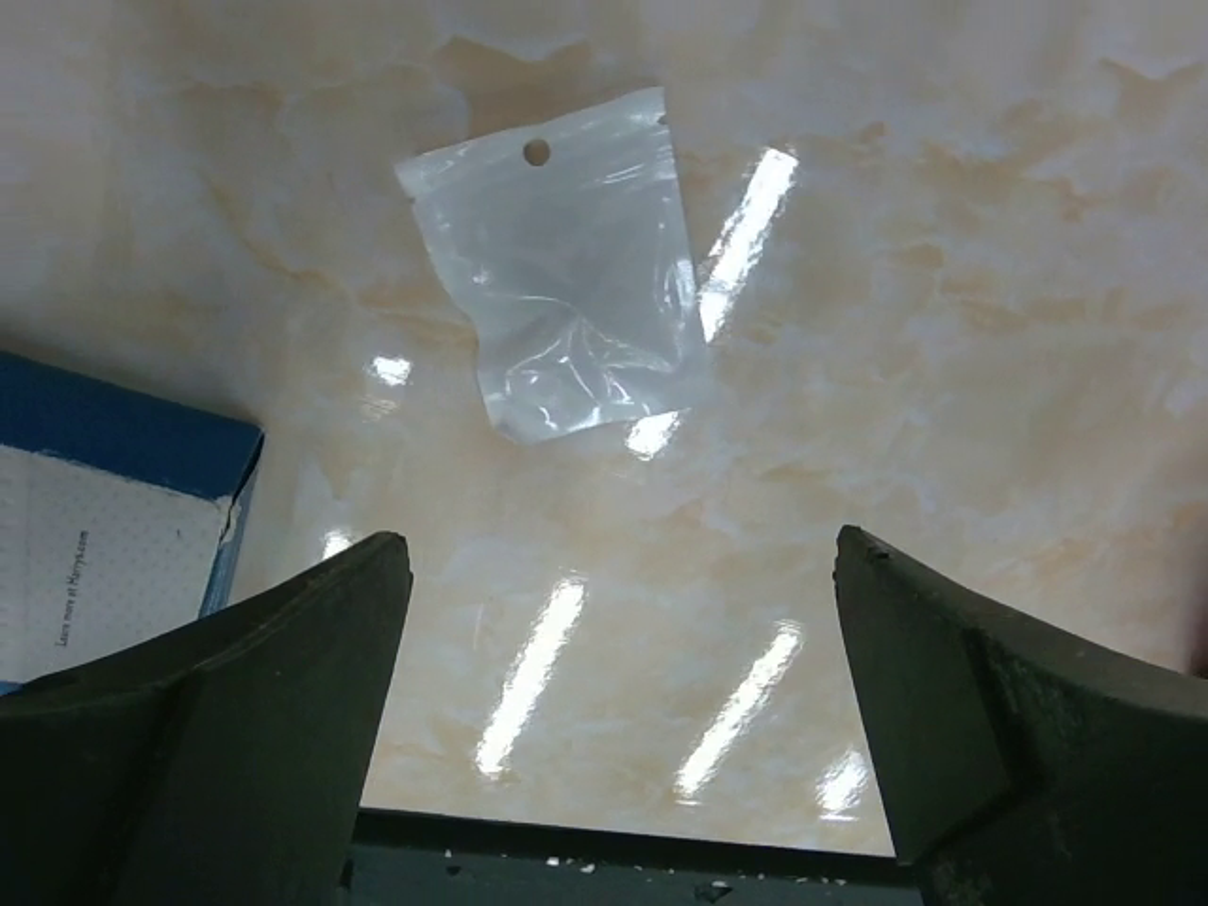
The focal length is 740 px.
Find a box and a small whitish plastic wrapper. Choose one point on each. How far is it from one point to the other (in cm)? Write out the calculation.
Box: pixel (123, 482), depth ~ 15.1 cm
Small whitish plastic wrapper: pixel (552, 221), depth ~ 17.0 cm
Offset in the image plane ~ 10.5 cm
Depth offset = 17.0 - 15.1 = 1.9 cm
Total distance = sqrt(offset in the image plane**2 + depth offset**2) = sqrt(10.5**2 + 1.9**2) = 10.7 cm
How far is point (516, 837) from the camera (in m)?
0.295
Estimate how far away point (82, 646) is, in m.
0.170
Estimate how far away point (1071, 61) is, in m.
0.170
